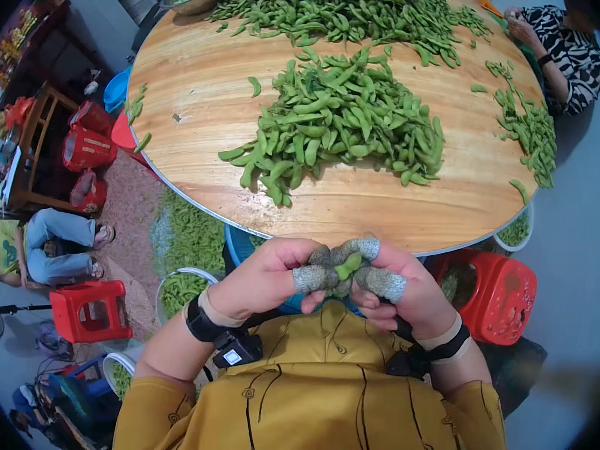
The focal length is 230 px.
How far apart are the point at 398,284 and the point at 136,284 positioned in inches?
58.05

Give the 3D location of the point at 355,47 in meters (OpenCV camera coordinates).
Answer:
(0.104, -0.325, 0.322)

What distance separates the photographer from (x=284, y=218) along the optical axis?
11.70 inches

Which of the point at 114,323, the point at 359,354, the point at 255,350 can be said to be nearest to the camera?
the point at 255,350

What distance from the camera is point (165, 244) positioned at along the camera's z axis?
44.10 inches

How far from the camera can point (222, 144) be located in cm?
31.6

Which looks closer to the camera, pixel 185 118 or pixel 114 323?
pixel 185 118

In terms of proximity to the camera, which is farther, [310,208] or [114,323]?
[114,323]

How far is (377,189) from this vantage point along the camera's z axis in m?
0.290

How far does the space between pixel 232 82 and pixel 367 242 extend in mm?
338

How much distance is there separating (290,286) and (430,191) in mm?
230

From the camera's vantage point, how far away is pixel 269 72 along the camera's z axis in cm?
32.4

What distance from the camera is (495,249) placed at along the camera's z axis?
0.997 meters

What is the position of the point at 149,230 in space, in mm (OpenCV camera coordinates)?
(-885, 40, 1151)

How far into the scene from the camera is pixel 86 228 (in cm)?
104.4

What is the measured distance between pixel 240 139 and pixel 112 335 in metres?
1.510

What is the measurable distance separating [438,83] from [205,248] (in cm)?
110.2

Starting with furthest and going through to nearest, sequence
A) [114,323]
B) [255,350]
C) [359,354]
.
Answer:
[114,323], [359,354], [255,350]

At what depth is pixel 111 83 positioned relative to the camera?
3.393ft

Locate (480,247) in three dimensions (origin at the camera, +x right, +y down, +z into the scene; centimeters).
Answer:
(103.5, 13.4, 102.2)

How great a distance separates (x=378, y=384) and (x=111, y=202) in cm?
175.1

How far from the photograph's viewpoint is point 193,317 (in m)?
0.225
